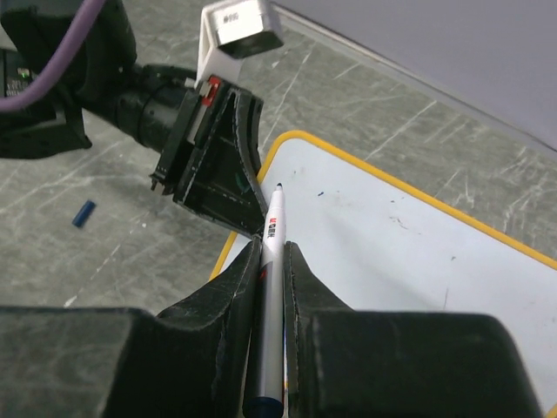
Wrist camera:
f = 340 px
Work out how far the surface at x=194, y=53 is from the camera's viewpoint.
Options: 621 mm | 1005 mm | 1626 mm
=> 621 mm
From where this photo was taken, how far away is the board located at x=392, y=252?
Options: 543 mm | 263 mm | 2318 mm | 1122 mm
=> 263 mm
Has the white marker located at x=274, y=222 got more than 360 mm of space between it and the camera?
Options: No | Yes
=> No
Measure the board located at x=392, y=252 to the white marker located at x=274, y=222, straight line.
Options: 381 mm | 140 mm | 231 mm
=> 140 mm
